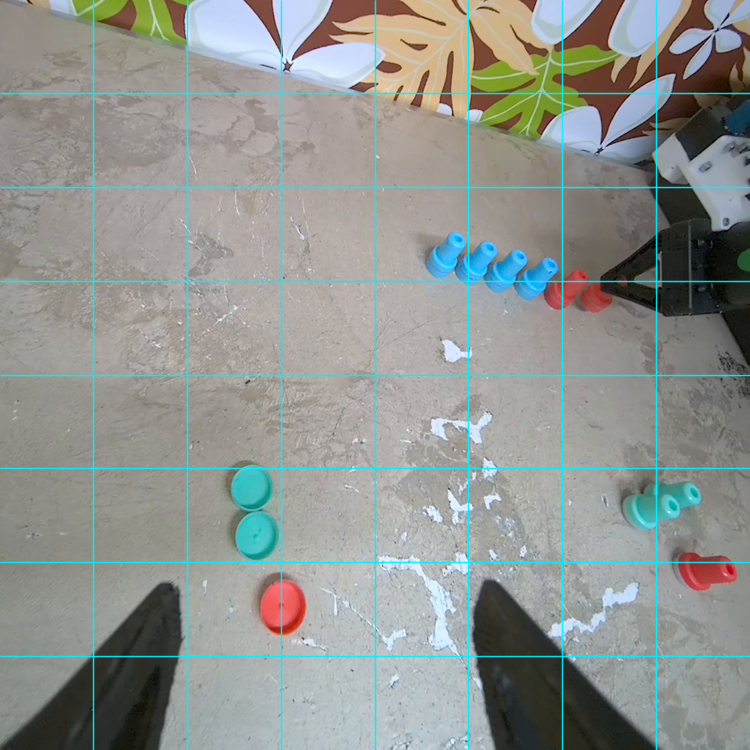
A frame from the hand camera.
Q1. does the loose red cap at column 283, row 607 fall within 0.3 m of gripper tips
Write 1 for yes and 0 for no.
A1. 1

